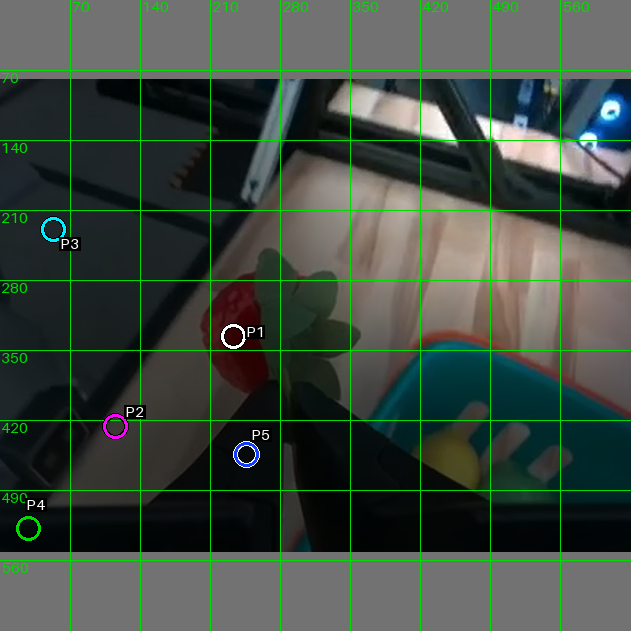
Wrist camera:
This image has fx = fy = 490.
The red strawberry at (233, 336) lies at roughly 127 millimetres from the camera.
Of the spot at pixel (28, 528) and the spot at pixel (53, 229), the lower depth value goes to the spot at pixel (28, 528).
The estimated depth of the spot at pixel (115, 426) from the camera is 336 millimetres.
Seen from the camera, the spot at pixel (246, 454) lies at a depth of 69 millimetres.
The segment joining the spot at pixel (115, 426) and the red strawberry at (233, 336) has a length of 254 millimetres.
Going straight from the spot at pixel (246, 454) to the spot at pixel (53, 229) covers 1799 millimetres.
